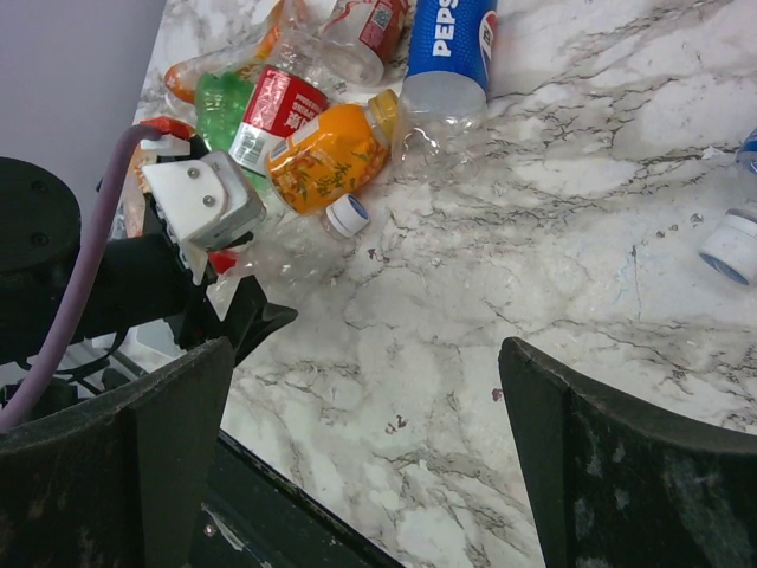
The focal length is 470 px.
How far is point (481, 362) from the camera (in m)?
0.314
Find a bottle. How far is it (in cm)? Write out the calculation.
Location: (361, 36)
Edge pixels: (327, 23), (395, 47)
Size in pixels = √((395 − 327)² + (47 − 23)²) = 72 px
Real size ≈ 5.8 cm
Distance from the camera = focal length × real size ÷ size in pixels = 470 × 5.8 ÷ 72 = 37.9 cm
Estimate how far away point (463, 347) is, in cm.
32.4
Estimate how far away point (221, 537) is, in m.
0.437
